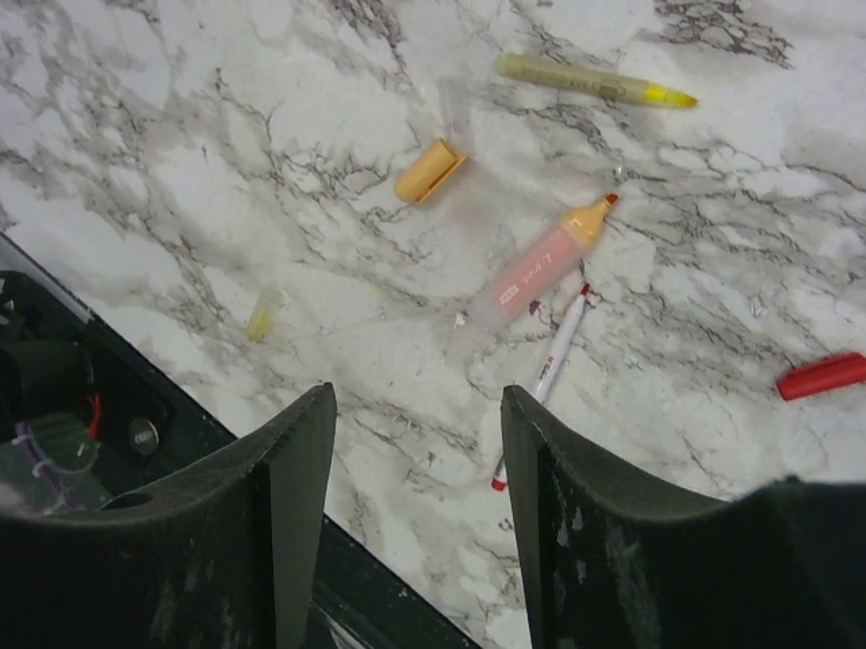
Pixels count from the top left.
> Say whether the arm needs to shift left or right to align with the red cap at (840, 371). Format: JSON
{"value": "right"}
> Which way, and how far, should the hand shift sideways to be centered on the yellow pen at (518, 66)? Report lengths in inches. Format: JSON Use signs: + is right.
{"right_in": 2.0}
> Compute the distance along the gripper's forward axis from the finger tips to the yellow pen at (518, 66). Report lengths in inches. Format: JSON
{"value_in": 8.3}
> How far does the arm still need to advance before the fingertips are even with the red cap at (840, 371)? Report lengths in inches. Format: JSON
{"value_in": 2.6}
